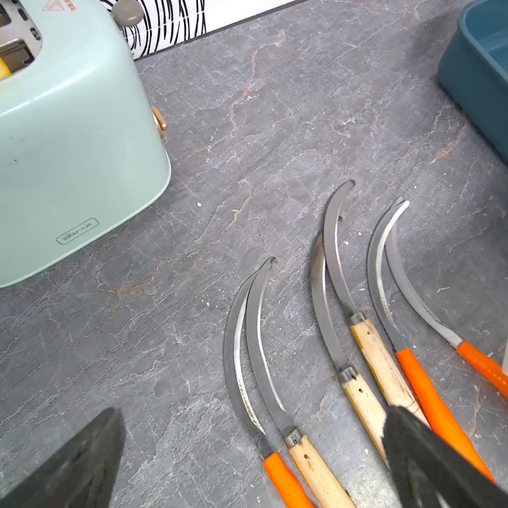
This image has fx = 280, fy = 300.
[INFO] hand-cam up/down offset from the gripper's centerline to the wood-handled sickle @ [310, 459] (cm; use signs: + is down): 16
